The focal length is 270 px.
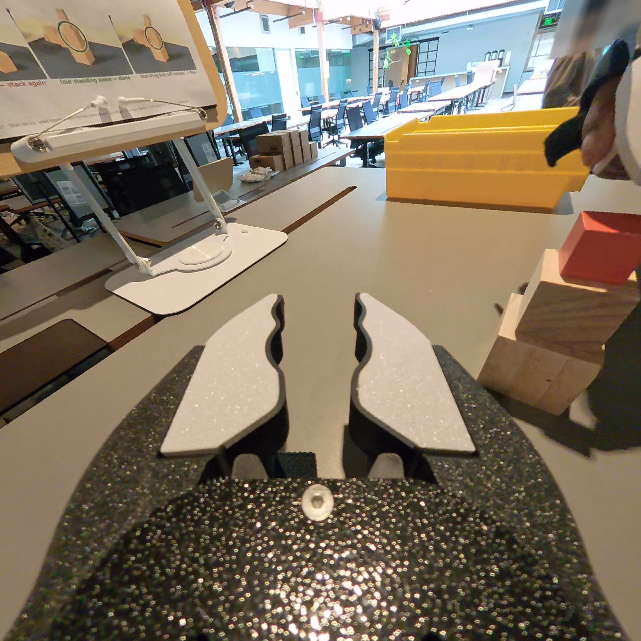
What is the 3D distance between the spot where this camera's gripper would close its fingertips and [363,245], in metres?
0.263

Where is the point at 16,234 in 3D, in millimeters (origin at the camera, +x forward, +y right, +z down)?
(2842, -3209, -905)

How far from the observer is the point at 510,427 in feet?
0.225

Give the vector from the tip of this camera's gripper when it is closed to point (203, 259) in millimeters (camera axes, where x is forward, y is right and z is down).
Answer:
(229, -162, -75)

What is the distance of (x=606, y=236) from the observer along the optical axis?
12.4cm

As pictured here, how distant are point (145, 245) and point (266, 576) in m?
1.947

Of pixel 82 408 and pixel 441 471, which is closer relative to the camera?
pixel 441 471

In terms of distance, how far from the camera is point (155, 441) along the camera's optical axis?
0.064 metres

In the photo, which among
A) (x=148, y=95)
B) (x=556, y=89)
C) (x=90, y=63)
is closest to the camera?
(x=90, y=63)

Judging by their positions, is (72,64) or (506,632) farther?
(72,64)

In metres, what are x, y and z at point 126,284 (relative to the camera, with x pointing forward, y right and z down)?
(0.354, -0.255, -0.047)

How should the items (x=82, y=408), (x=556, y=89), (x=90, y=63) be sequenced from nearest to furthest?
(x=82, y=408) → (x=90, y=63) → (x=556, y=89)

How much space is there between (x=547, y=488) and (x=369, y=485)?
1.51 inches

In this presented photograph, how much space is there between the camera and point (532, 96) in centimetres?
474.8

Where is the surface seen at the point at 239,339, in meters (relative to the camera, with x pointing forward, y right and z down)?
(0.096, -0.029, 0.007)

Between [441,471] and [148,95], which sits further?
[148,95]

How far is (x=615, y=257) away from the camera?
127 mm

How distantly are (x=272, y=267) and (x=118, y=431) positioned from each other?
0.310 metres

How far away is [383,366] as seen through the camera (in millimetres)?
86

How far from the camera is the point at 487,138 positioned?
38.8cm

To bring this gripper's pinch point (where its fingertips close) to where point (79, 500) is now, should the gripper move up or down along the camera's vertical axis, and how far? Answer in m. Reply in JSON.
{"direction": "down", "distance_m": 0.045}

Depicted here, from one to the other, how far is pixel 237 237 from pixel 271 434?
41.9 cm

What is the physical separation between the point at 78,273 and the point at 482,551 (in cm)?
193.6

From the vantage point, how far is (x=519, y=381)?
0.585ft

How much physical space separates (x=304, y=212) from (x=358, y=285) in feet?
0.870

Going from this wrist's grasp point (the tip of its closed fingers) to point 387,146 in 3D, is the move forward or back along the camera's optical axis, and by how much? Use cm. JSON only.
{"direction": "forward", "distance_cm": 30.8}

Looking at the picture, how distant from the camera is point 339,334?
0.826ft
